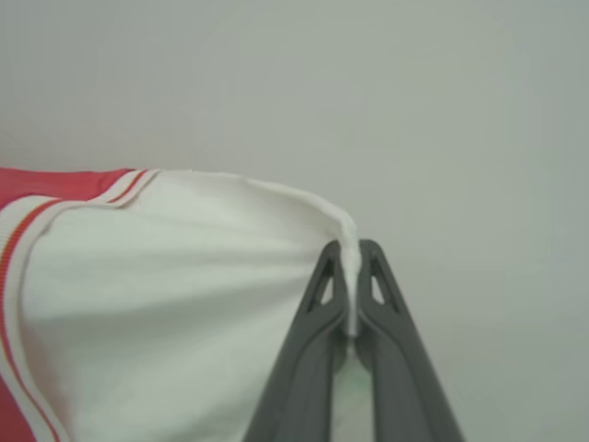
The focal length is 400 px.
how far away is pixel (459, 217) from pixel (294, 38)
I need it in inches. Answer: About 7.7 in
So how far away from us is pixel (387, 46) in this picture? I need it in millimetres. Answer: About 296 mm
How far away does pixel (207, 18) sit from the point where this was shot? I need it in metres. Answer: About 0.307 m
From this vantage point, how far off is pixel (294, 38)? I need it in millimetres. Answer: About 304 mm
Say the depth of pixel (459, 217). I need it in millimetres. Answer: About 324 mm
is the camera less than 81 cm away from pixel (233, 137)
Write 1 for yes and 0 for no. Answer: 1
